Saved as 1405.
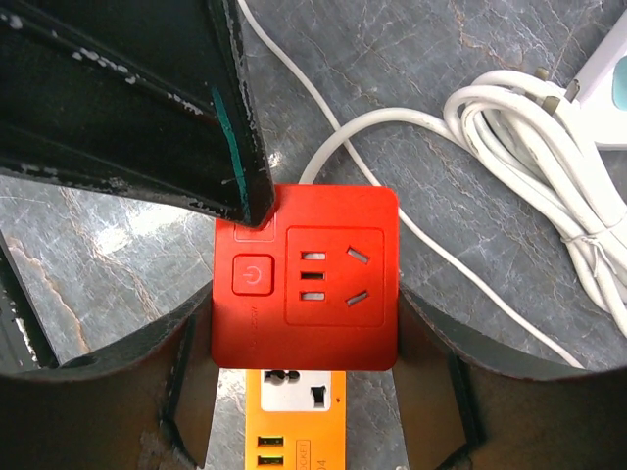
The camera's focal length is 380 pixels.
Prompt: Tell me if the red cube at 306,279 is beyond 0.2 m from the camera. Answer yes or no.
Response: No

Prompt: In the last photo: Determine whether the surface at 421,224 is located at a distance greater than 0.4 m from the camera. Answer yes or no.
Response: No

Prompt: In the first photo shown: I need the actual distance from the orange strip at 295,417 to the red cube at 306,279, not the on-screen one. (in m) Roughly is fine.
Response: 0.08 m

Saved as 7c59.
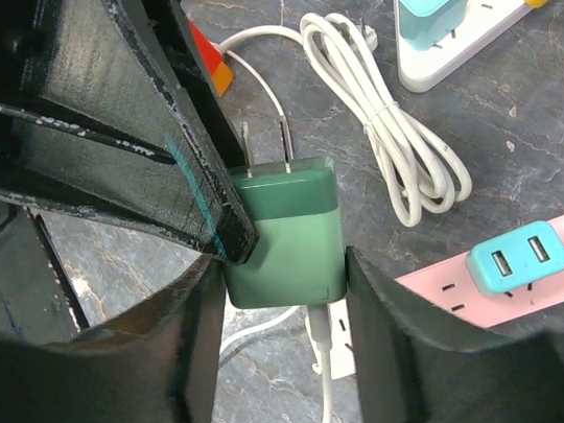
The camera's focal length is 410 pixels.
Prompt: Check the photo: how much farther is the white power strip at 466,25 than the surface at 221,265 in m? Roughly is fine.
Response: 0.13 m

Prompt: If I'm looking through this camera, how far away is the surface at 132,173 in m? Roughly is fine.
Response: 0.12 m

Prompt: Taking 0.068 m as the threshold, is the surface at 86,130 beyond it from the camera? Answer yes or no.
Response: Yes

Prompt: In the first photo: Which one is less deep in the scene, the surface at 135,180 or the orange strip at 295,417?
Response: The surface at 135,180

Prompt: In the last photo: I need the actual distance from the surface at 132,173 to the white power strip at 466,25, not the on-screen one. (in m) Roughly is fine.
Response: 0.26 m

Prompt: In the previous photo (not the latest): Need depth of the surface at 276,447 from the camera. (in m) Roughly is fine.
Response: 0.17 m

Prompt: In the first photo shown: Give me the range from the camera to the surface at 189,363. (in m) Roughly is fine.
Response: 0.10 m

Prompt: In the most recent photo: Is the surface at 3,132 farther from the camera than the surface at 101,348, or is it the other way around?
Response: The surface at 3,132

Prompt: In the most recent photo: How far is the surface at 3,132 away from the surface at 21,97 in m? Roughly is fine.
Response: 0.01 m

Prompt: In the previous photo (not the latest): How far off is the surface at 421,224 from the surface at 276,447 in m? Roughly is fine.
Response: 0.14 m

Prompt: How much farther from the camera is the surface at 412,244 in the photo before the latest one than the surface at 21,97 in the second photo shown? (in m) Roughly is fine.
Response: 0.11 m

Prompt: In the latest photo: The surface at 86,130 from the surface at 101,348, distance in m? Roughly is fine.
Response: 0.06 m

